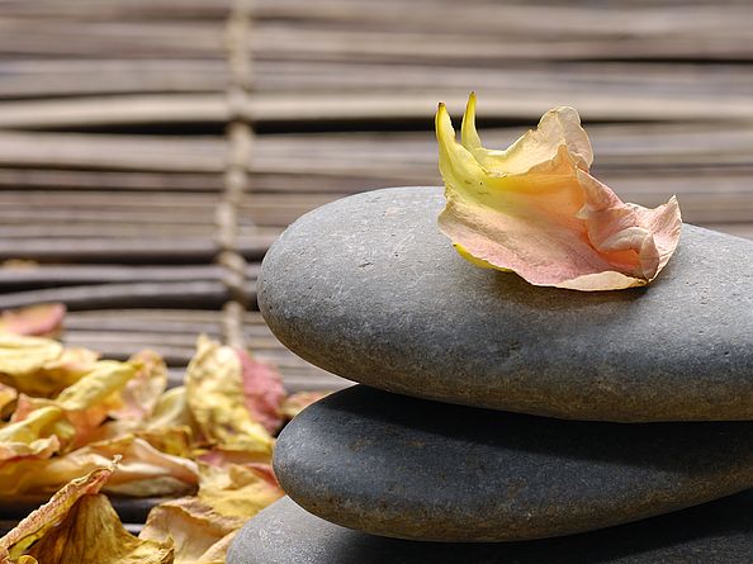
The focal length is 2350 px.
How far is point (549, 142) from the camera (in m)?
0.347
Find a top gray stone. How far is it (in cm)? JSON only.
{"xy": [568, 340], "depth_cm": 34.4}
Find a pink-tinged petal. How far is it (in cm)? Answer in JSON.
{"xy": [547, 208], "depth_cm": 35.0}
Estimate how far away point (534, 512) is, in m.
0.350
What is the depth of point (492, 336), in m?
0.346
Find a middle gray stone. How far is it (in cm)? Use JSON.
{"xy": [514, 465], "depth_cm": 35.3}
